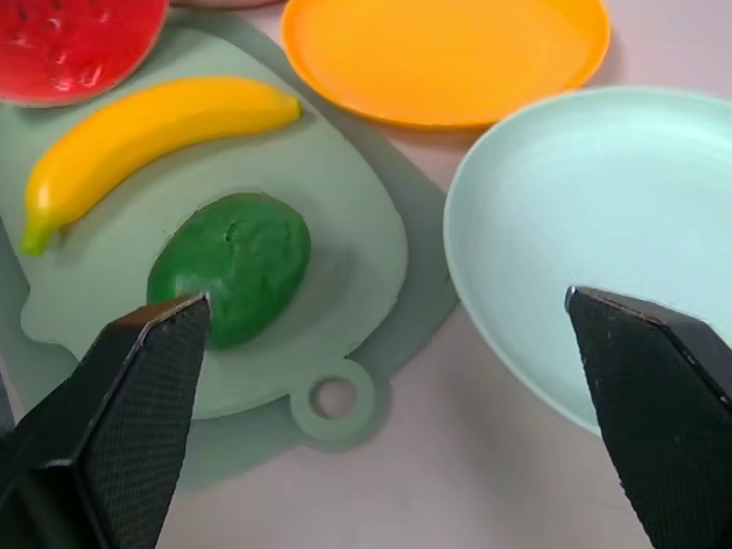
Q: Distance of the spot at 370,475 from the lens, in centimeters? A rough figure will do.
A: I'd estimate 20cm.
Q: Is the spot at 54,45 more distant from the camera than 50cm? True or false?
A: false
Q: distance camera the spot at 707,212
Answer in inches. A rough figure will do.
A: Approximately 10in.
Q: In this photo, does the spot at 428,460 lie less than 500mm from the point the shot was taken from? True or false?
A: true
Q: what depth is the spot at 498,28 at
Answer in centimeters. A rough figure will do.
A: It's about 34cm away.
